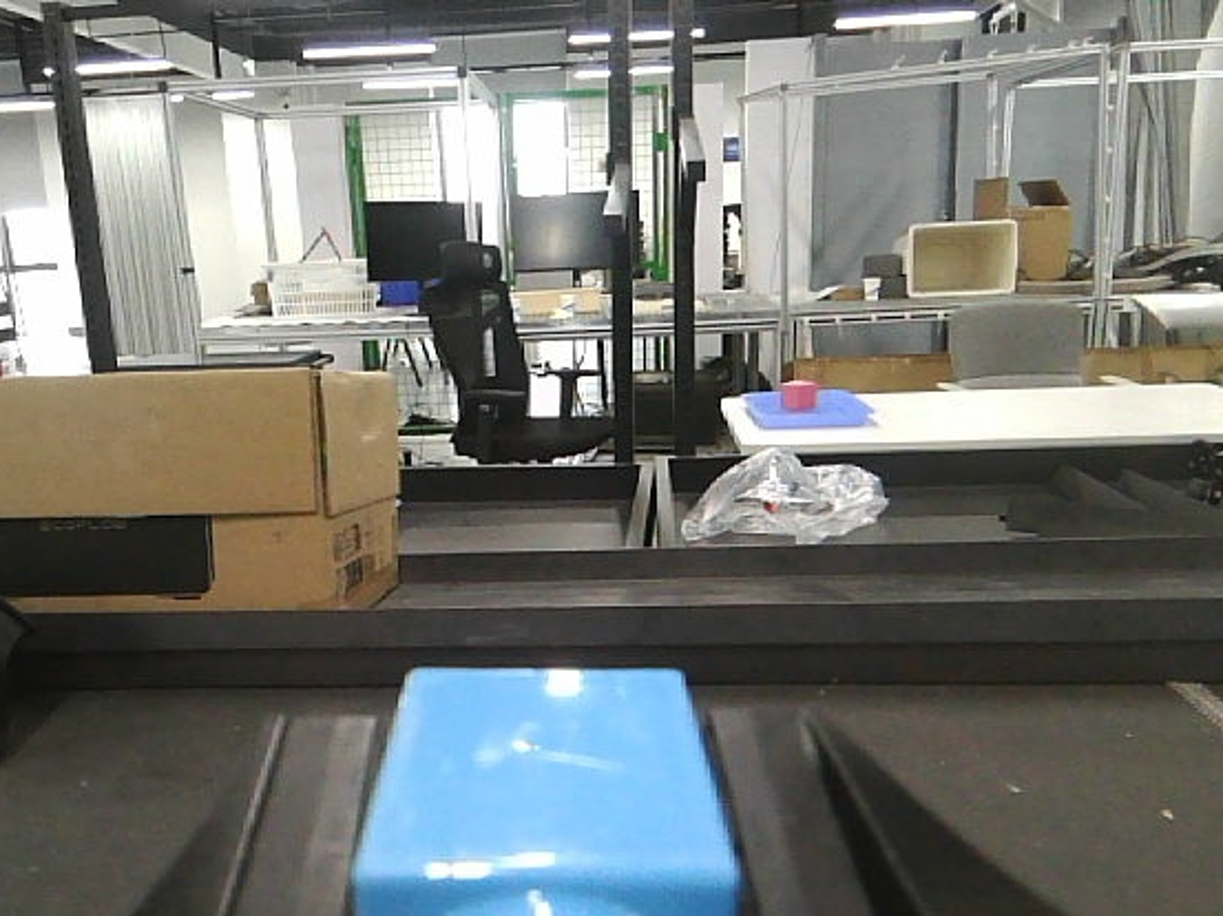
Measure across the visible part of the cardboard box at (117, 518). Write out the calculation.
Actual span ≈ 21.5 cm
Edges: (115, 375), (119, 609)
Span in the image = √((119 - 115)² + (609 - 375)²) = 234 px
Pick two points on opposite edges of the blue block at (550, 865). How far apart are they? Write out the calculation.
Actual span ≈ 2.7 cm
Edges: (354, 865), (737, 865)
Span in the image = 737 - 354 = 383 px
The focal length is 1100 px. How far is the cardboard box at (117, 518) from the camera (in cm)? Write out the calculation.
Depth = focal length · actual span / span in the image = 1100 · 21.5 / 234 = 101.1 cm
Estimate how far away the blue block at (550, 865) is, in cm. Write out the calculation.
Depth = focal length · actual span / span in the image = 1100 · 2.7 / 383 = 7.8 cm
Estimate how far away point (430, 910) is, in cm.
7.8
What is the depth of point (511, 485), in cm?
174.7
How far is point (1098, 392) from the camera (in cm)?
230.4
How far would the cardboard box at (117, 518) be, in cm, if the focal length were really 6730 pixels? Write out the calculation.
Depth = focal length · actual span / span in the image = 6730 · 21.5 / 234 = 618.4 cm
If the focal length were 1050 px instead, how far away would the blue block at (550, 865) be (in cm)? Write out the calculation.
Depth = focal length · actual span / span in the image = 1050 · 2.7 / 383 = 7.4 cm
